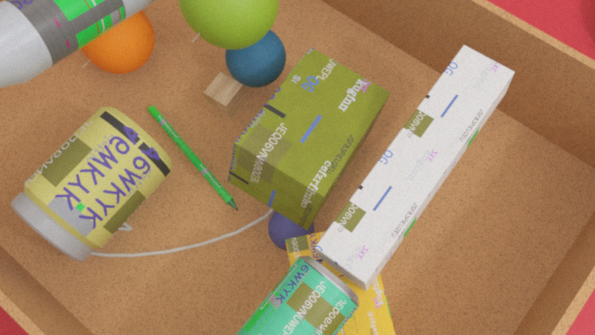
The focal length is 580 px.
Question: Could you check if the box at pixel (306,137) is closer to the camera than 0.96 meters? Write 1 for yes and 0 for no.
Answer: 1

Question: Let me check the distance from the surface at (278,26) to the box at pixel (306,137).
Answer: My estimate is 0.197 meters.

Question: depth of the surface at (295,215)
Answer: The surface at (295,215) sits about 0.470 meters away.

Question: Quick one: depth of the block at pixel (225,95)?
Answer: That's 0.544 meters.

Question: what depth is the pen at pixel (192,157) at
Answer: Close to 0.544 meters.

Question: I want to know how far the ball at pixel (258,61) is from the camera.
Answer: Roughly 0.519 meters from the viewpoint.

